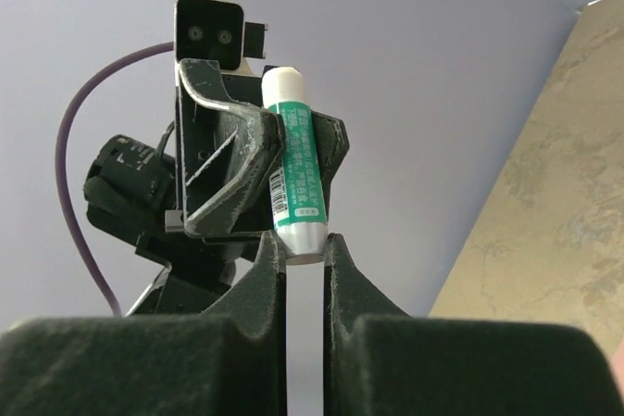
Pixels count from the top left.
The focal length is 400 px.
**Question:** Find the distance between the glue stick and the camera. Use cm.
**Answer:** 14.0 cm.

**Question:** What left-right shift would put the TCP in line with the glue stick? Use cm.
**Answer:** Left: 0.3 cm.

